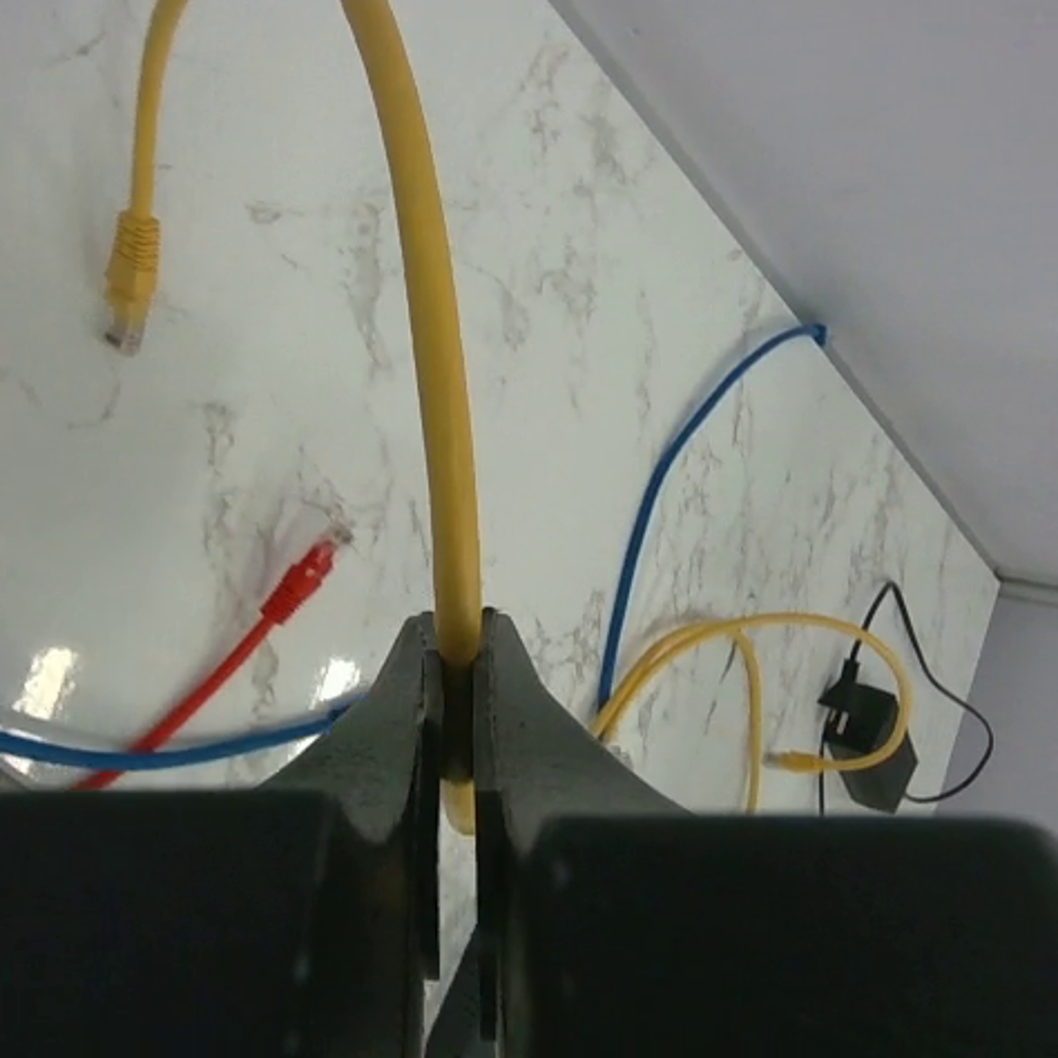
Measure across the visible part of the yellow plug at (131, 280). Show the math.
Real size ≈ 4.3 cm
Edge pixels: (126, 353), (137, 216)
Size in pixels = √((137 - 126)² + (353 - 216)²) = 137 px
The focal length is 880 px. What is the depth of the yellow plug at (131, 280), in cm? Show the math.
Distance from the camera = focal length × real size / size in pixels = 880 × 4.3 / 137 = 27.6 cm
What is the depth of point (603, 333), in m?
0.439
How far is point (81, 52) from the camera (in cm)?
25.8
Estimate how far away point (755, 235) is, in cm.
50.4
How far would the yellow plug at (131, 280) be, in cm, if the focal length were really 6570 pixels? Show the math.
Distance from the camera = focal length × real size / size in pixels = 6570 × 4.3 / 137 = 206.2 cm
